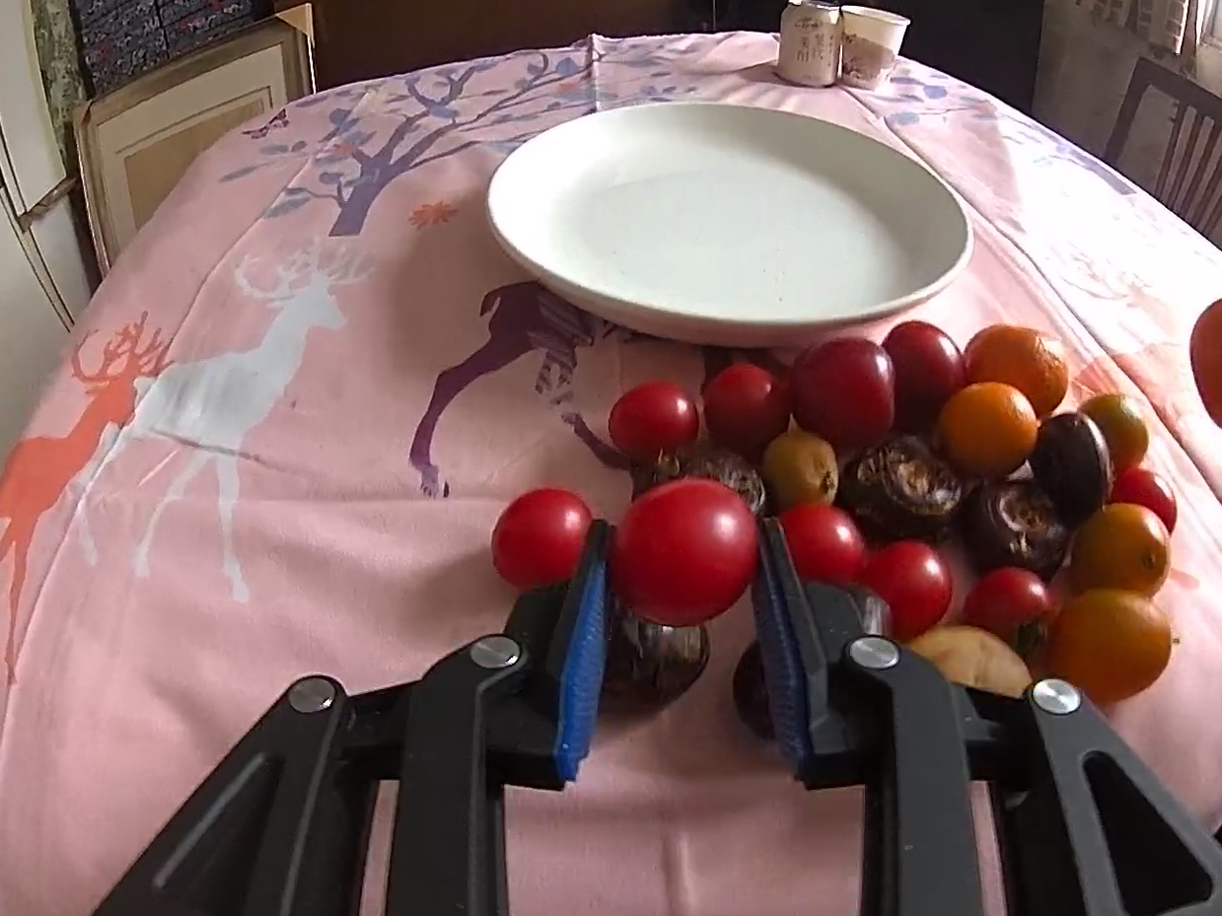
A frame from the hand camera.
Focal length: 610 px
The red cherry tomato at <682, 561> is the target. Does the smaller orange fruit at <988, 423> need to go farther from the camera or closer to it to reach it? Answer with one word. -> closer
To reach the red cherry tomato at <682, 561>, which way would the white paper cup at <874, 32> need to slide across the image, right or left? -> left
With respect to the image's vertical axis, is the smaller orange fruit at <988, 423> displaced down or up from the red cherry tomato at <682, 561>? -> up
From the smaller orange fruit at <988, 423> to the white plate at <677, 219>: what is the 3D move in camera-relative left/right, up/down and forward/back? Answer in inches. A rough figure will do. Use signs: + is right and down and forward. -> [-4, -4, 6]
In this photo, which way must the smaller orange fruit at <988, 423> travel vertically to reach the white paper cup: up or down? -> up
